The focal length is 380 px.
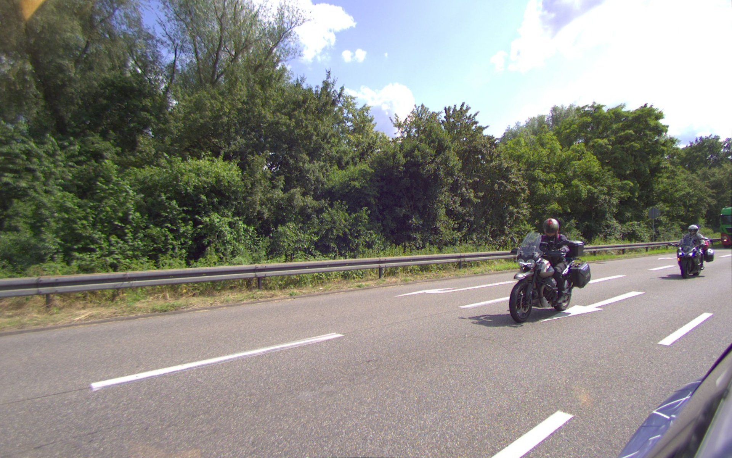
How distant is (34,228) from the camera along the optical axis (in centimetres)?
1164

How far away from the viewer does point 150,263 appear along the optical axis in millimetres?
9394

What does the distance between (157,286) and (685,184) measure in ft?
156

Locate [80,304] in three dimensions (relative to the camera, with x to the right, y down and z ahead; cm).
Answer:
(-552, 152, 745)

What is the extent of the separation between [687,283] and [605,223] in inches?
921

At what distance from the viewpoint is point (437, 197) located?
1810 cm

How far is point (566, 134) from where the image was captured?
3715cm

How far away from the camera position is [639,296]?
8.52m

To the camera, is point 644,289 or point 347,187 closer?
point 644,289

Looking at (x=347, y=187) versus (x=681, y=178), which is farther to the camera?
(x=681, y=178)

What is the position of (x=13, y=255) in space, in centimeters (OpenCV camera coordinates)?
(-929, 80, 1013)

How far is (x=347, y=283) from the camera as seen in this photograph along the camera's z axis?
1098cm

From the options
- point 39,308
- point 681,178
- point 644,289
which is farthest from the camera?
point 681,178

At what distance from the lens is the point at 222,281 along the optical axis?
9669 mm

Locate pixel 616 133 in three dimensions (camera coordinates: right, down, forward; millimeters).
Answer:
(24067, -8248, 35670)

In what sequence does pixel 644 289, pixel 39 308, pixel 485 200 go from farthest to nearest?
pixel 485 200 > pixel 644 289 > pixel 39 308

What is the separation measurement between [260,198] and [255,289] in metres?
5.81

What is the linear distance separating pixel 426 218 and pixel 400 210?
7.07 feet

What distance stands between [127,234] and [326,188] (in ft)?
29.1

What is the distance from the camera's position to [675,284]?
1022 centimetres

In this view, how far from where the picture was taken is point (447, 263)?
14938mm

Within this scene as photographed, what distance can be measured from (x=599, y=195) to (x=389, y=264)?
1026 inches

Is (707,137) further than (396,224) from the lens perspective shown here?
Yes
